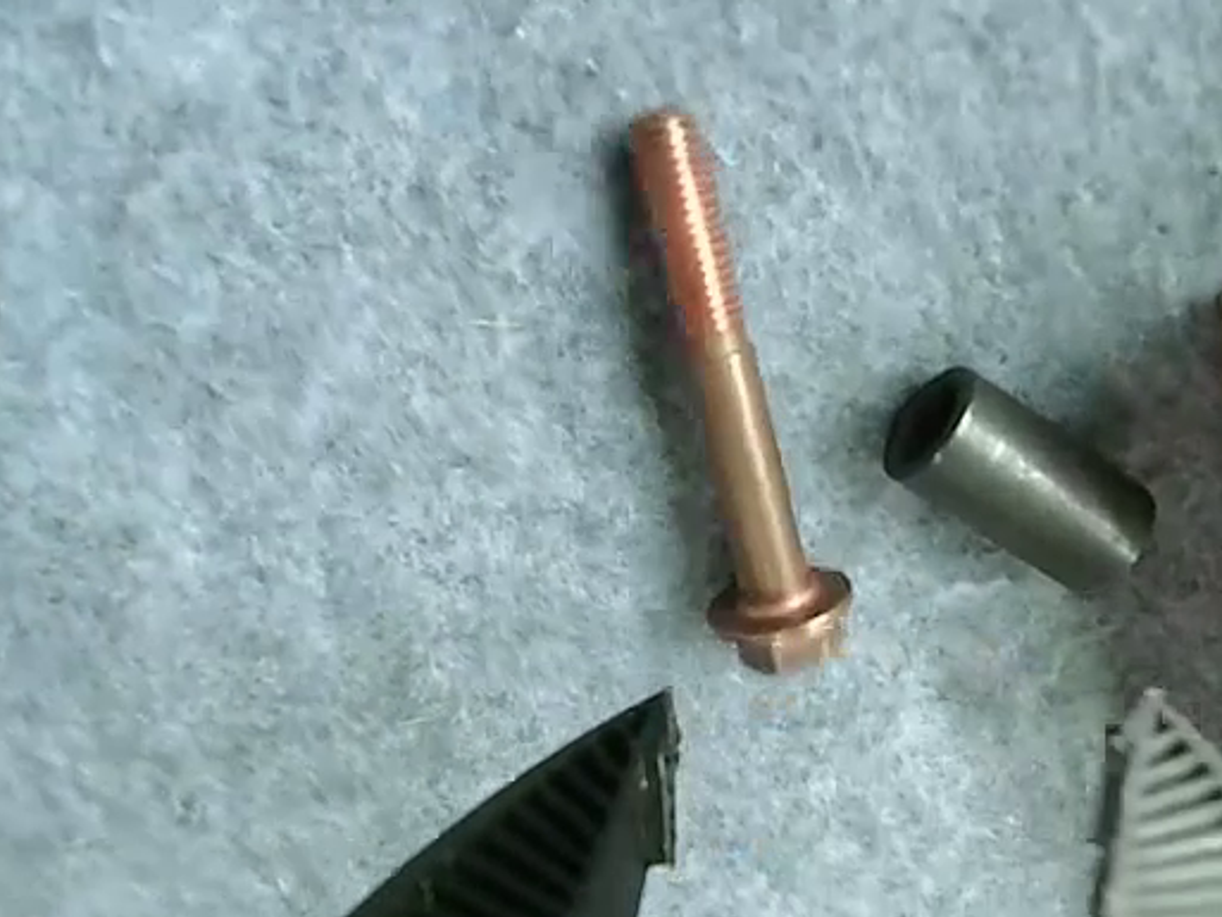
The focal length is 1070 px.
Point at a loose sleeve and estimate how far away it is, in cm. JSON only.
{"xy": [1020, 484], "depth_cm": 14.2}
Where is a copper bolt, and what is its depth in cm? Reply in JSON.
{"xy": [742, 456], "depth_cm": 14.3}
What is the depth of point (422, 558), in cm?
14.9
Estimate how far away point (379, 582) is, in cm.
14.9
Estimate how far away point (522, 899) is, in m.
0.098
